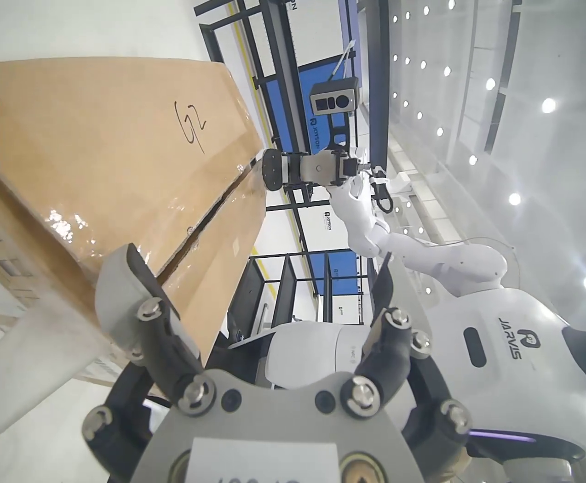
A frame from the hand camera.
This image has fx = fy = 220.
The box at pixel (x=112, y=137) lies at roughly twelve centimetres from the camera.
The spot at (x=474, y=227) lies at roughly four hundred fifty-four centimetres from the camera.
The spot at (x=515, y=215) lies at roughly four hundred eight centimetres from the camera.
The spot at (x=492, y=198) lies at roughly four hundred twenty-nine centimetres from the camera.
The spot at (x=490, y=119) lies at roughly three hundred sixty-six centimetres from the camera.
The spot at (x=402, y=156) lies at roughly five hundred forty-seven centimetres from the camera.
